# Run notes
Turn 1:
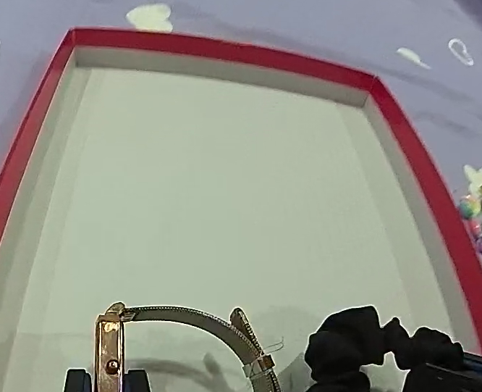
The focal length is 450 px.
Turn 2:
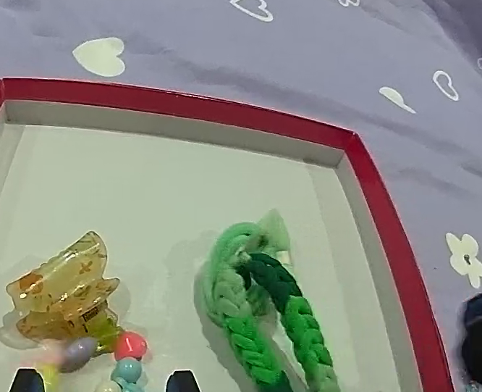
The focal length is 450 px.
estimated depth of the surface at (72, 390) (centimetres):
13.7
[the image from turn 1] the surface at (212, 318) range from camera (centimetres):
13.9
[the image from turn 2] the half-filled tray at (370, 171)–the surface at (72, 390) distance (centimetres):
19.5
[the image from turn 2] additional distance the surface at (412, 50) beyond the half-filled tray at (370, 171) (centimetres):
20.6
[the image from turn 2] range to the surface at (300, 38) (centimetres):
36.0
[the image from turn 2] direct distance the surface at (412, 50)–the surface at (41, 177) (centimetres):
42.1
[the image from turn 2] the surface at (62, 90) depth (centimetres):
22.3
